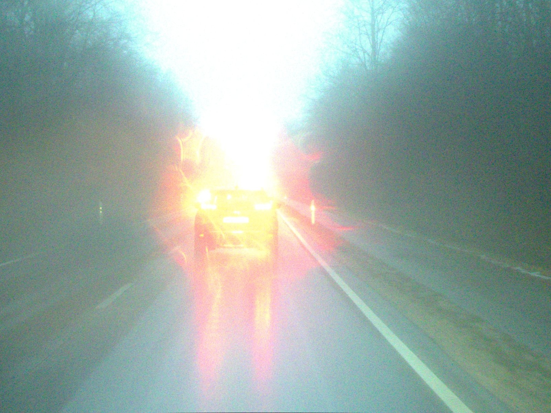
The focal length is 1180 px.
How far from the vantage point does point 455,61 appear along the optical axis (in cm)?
4539

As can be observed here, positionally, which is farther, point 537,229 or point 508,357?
point 537,229

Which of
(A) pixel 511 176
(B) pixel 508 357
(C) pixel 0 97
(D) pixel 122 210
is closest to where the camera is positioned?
(B) pixel 508 357

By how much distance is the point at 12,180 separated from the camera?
51.4m

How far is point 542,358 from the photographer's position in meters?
11.1

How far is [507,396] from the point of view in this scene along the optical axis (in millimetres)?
8967

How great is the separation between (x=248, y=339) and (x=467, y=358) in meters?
12.3

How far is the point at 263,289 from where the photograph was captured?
23443 millimetres

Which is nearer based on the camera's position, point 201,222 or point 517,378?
point 517,378

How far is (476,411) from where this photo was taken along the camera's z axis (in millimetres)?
8118

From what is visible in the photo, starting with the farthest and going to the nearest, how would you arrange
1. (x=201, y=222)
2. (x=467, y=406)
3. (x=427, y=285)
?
(x=201, y=222), (x=427, y=285), (x=467, y=406)

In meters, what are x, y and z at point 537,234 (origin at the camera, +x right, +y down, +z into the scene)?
(8.21, 0.86, 37.12)

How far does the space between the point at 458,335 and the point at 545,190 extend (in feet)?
84.4

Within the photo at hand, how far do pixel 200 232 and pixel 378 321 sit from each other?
9.98 metres

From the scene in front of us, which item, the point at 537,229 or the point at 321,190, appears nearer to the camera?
the point at 537,229

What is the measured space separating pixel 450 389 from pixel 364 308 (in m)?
6.01

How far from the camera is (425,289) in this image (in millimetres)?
18226

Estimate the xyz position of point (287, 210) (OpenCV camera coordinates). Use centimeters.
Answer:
(24, 8, 2347)

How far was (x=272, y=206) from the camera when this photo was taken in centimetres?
2340

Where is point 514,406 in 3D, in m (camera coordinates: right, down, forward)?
(1.78, 1.48, 8.81)

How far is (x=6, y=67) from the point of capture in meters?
67.0

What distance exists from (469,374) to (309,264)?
1314cm

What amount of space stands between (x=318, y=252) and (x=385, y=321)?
10250mm
